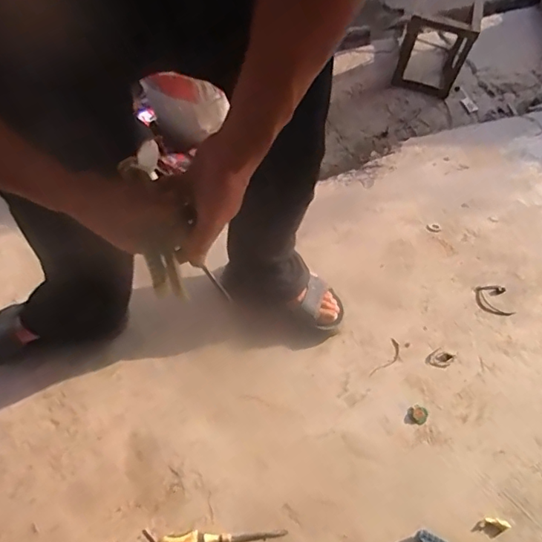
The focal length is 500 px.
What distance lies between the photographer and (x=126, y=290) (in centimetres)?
108.5

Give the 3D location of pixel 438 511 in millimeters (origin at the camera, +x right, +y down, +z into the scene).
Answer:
(307, 442, 871)

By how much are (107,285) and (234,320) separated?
0.277 metres

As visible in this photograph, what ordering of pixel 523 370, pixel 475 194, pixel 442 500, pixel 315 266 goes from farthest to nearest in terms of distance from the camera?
pixel 475 194
pixel 315 266
pixel 523 370
pixel 442 500

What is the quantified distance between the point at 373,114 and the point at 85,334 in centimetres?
122.5

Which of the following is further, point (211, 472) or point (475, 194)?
point (475, 194)

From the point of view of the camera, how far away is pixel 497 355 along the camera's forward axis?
3.392ft

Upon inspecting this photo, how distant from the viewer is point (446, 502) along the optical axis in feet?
2.883

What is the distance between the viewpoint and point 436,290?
1.117 metres

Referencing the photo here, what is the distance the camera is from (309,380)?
1015 millimetres

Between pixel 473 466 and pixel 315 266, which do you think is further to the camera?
pixel 315 266

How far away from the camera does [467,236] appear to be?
3.950 feet

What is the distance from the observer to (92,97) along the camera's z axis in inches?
26.51

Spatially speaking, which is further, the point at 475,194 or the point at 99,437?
the point at 475,194

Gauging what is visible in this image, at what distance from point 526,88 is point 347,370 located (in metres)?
1.488

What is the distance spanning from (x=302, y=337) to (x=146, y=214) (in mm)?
541

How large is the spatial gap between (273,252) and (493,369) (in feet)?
1.740

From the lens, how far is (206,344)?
1058mm

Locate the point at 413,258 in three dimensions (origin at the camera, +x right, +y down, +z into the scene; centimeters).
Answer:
(34.3, -3.0, 117.3)

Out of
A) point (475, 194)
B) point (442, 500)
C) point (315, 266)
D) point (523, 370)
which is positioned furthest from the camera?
point (475, 194)

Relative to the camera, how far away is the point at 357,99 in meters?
1.801

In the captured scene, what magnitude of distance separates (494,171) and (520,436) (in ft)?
2.397

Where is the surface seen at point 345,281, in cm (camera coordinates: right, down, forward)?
(17.3, 2.4, 114.2)
